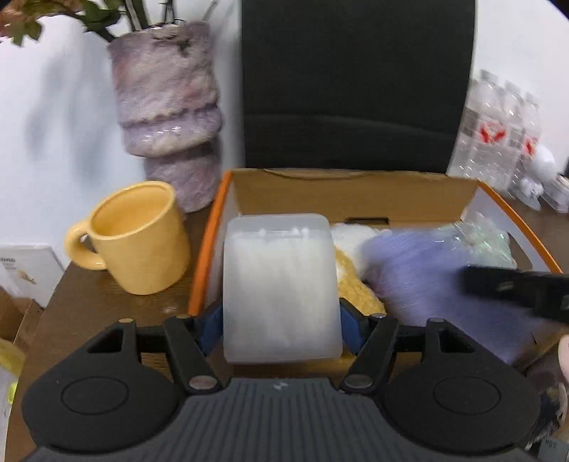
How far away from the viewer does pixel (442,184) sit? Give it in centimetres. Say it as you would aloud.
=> Twenty-eight centimetres.
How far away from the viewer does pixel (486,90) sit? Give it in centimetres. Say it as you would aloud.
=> Twenty-seven centimetres.
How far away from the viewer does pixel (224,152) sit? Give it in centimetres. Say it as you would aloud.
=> Thirty-eight centimetres.
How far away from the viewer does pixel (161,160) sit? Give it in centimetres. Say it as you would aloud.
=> Twenty-eight centimetres.
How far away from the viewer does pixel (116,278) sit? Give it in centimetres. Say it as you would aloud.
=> Twenty-two centimetres.
